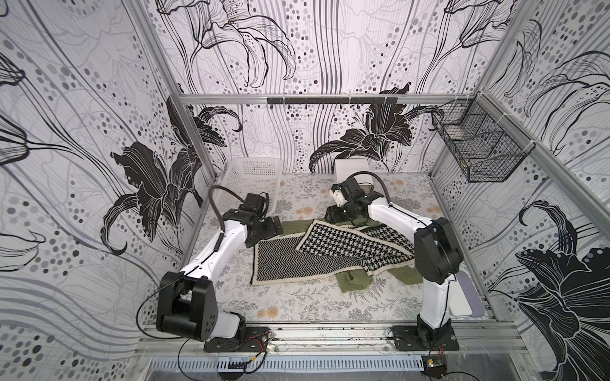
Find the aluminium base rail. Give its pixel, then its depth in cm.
(468, 336), 76.4 cm
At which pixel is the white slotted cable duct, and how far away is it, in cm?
(387, 363), 71.0 cm
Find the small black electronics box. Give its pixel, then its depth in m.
(435, 366), 0.723 m
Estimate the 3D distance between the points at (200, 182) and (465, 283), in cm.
121.4
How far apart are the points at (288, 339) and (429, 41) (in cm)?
111.9
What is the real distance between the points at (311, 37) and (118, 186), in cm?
76.2
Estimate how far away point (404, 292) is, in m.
0.850
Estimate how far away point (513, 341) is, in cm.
74.3
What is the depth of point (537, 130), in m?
0.701
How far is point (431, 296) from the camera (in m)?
0.589
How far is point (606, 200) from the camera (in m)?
0.541
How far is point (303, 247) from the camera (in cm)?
93.7
